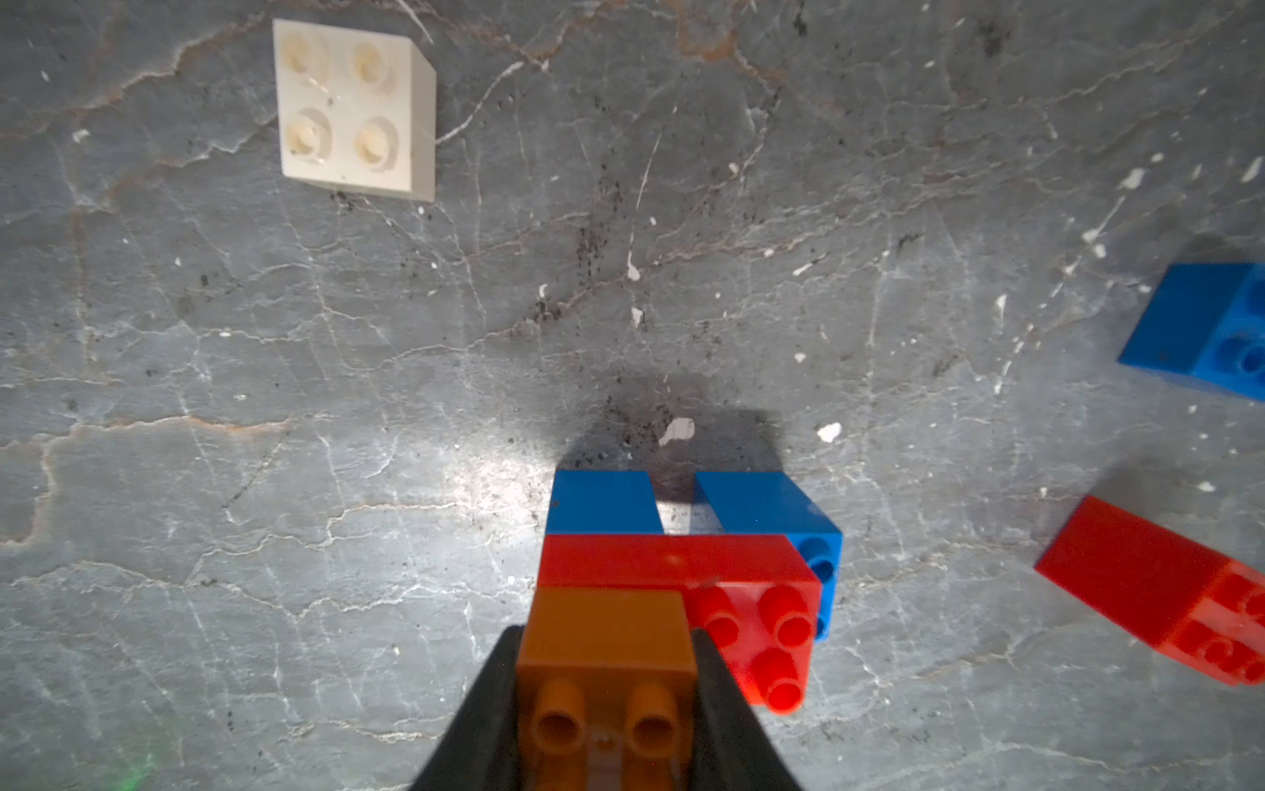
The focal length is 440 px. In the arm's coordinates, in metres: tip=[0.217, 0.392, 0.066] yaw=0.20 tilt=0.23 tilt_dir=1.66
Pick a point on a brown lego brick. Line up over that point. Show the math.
Brown lego brick: pixel (606, 615)
Going straight down, the gripper lands at: (612, 649)
Error right in the image ≈ -0.002 m
Error up in the image ≈ 0.012 m
Image right, in the arm's axes = (cos(yaw), sin(yaw)) = (cos(0.20), sin(0.20)) = (0.980, 0.199)
Image up, in the arm's axes = (-sin(yaw), cos(yaw)) = (-0.199, 0.980)
Move = error right × image right + error up × image up = -0.002 × (0.980, 0.199) + 0.012 × (-0.199, 0.980) = (-0.004, 0.011) m
Target = tip + move = (0.217, 0.392) + (-0.004, 0.011) = (0.213, 0.403) m
Length of the move = √((-0.004)² + 0.011²) = 0.012 m
Already lined up (within 0.02 m)? 0.012 < 0.02, so yes
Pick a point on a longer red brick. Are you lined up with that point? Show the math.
Longer red brick: pixel (683, 565)
Going straight down, the gripper lands at: (612, 649)
Error right in the image ≈ 0.017 m
Error up in the image ≈ 0.010 m
Image right, in the arm's axes = (cos(yaw), sin(yaw)) = (cos(0.20), sin(0.20)) = (0.980, 0.199)
Image up, in the arm's axes = (-sin(yaw), cos(yaw)) = (-0.199, 0.980)
Move = error right × image right + error up × image up = 0.017 × (0.980, 0.199) + 0.010 × (-0.199, 0.980) = (0.015, 0.013) m
Target = tip + move = (0.217, 0.392) + (0.015, 0.013) = (0.232, 0.405) m
Length of the move = √(0.015² + 0.013²) = 0.01985 m
Lined up (within 0.02 m)? 0.01985 < 0.02, so yes
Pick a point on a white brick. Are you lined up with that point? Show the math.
White brick: pixel (352, 103)
Going straight down, the gripper lands at: (612, 649)
Error right in the image ≈ -0.062 m
Error up in the image ≈ 0.110 m
Image right, in the arm's axes = (cos(yaw), sin(yaw)) = (cos(0.20), sin(0.20)) = (0.980, 0.199)
Image up, in the arm's axes = (-sin(yaw), cos(yaw)) = (-0.199, 0.980)
Move = error right × image right + error up × image up = -0.062 × (0.980, 0.199) + 0.110 × (-0.199, 0.980) = (-0.083, 0.095) m
Target = tip + move = (0.217, 0.392) + (-0.083, 0.095) = (0.134, 0.487) m
Length of the move = √((-0.083)² + 0.095²) = 0.126 m
Lined up (within 0.02 m)? 0.126 ≥ 0.02, so no
